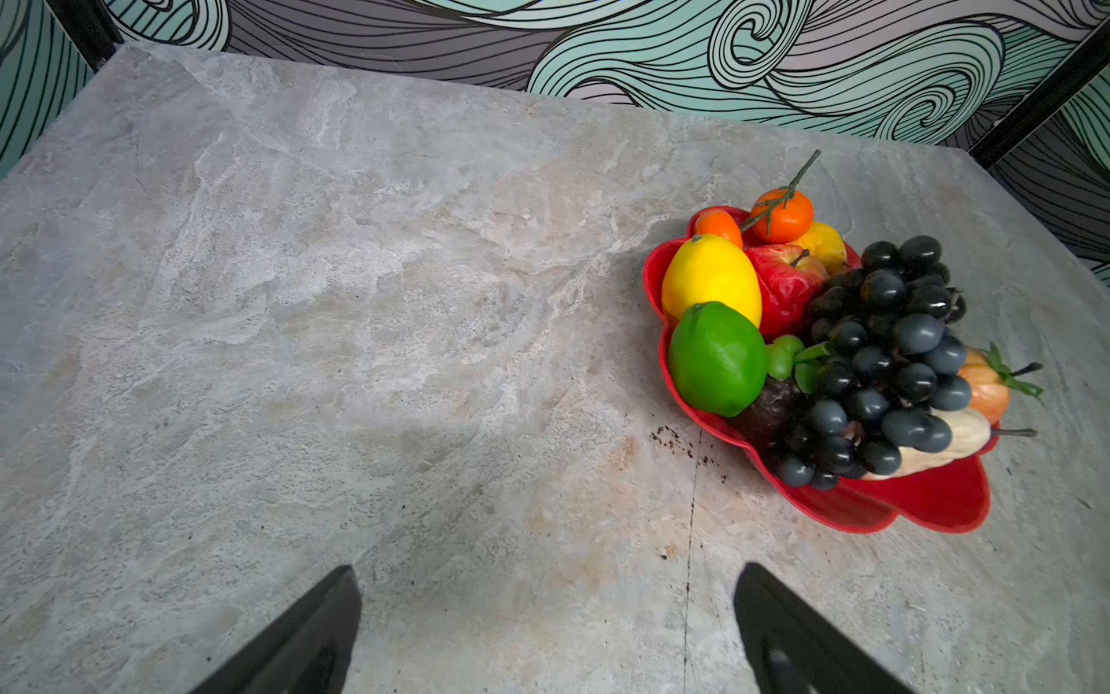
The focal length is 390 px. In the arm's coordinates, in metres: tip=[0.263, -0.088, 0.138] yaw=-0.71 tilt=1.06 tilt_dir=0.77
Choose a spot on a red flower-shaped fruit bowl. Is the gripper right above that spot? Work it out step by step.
Red flower-shaped fruit bowl: pixel (936, 510)
Spot straight below the gripper: (501, 611)
Gap right in the image ≈ 0.252 m
Gap up in the image ≈ 0.045 m
Image right, in the arm's axes = (cos(yaw), sin(yaw)) = (cos(-0.71), sin(-0.71)) = (0.758, -0.652)
Image up, in the arm's axes = (-sin(yaw), cos(yaw)) = (0.652, 0.758)
Move = gap right * image right + gap up * image up = 0.252 * (0.758, -0.652) + 0.045 * (0.652, 0.758) = (0.220, -0.130) m
New position = tip + move = (0.263, -0.088) + (0.220, -0.130) = (0.483, -0.218) m
Length of the move = sqrt(0.220^2 + (-0.130)^2) = 0.256 m
Lined up (within 0.02 m)? 0.256 >= 0.02, so no
